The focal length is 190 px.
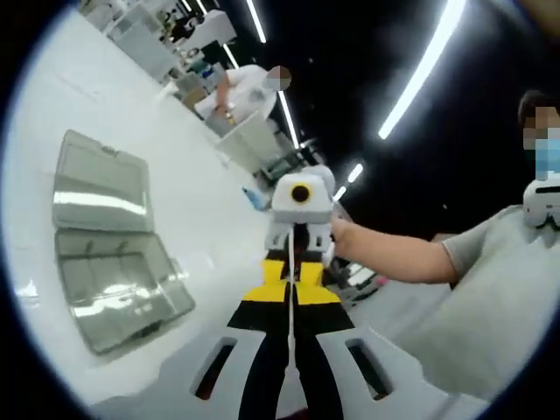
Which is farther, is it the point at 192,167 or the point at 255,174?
the point at 255,174

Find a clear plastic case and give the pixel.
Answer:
(118, 280)

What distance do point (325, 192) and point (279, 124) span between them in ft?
17.784

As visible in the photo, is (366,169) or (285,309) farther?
(366,169)

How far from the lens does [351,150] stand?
13.451ft

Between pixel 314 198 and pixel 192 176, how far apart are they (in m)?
0.485

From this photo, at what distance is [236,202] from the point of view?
32.63 inches

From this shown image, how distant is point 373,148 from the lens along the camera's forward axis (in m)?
3.433

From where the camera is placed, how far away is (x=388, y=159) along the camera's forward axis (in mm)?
3276

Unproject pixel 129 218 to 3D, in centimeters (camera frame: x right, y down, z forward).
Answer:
(-21.3, 2.0, 18.1)

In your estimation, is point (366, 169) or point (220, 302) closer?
point (220, 302)

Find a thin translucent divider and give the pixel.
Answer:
(290,337)

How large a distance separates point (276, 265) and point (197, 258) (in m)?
0.241

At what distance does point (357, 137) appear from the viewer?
3635 mm

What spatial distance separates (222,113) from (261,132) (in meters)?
0.387

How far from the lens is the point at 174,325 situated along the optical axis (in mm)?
178

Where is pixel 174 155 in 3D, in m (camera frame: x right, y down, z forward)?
(-0.371, -0.158, 0.512)

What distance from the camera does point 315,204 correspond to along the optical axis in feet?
0.775

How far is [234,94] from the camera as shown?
4.476 feet

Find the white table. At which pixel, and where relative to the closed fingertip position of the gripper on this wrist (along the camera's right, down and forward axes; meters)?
(201,210), offset (-0.239, -0.032, 0.357)

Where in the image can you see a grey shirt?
[499, 289]
